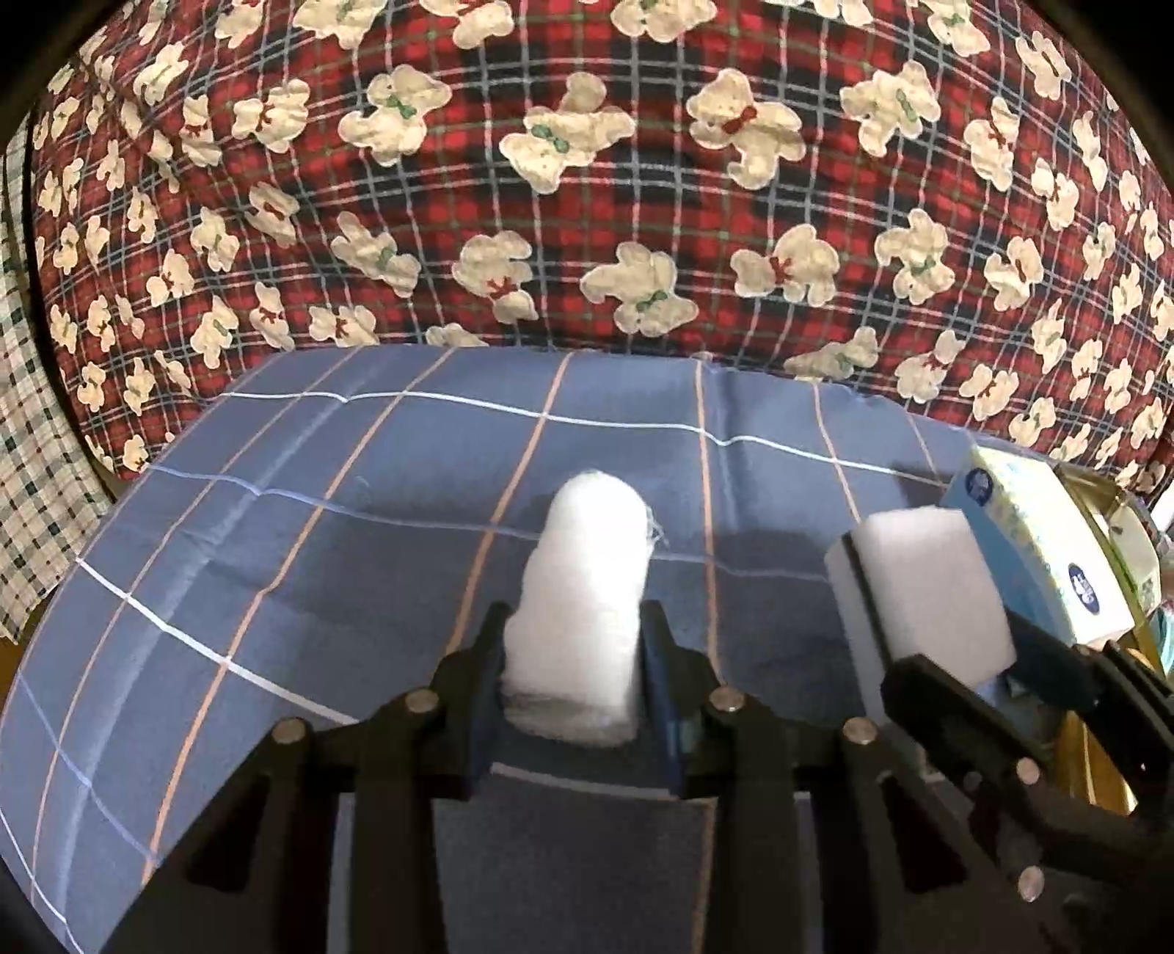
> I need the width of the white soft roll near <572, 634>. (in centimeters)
2.9 centimeters
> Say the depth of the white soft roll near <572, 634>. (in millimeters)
99 millimeters
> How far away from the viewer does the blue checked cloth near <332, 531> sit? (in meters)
0.180 meters
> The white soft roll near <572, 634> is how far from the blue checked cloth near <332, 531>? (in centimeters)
13.6 centimeters
